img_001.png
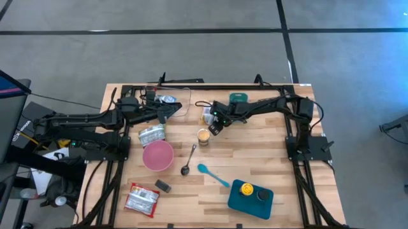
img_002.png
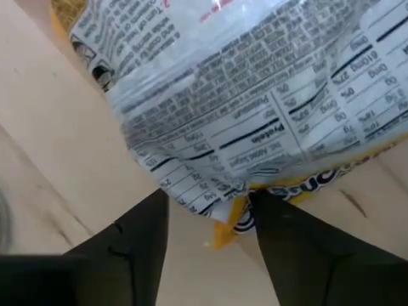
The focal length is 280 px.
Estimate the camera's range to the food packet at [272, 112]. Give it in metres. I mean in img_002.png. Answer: 0.067
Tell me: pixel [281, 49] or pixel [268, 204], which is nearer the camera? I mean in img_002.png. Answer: pixel [281, 49]
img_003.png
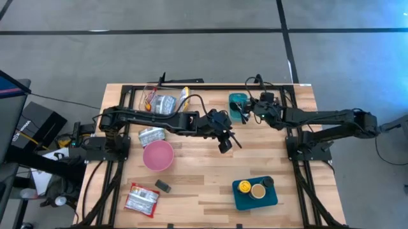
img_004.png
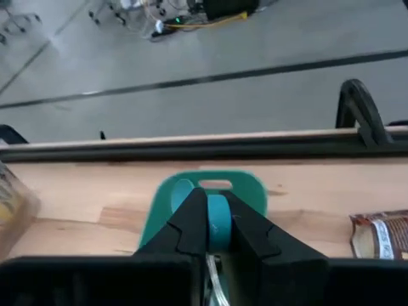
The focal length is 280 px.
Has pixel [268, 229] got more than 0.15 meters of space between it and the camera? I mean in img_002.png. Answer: No
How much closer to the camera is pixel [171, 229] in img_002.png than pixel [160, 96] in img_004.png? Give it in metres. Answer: 1.889
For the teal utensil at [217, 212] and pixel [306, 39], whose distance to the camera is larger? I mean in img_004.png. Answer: pixel [306, 39]
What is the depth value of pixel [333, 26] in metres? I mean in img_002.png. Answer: 0.064
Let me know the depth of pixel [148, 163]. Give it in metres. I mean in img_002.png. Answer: 0.082
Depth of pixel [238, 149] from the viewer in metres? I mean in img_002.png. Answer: 0.072
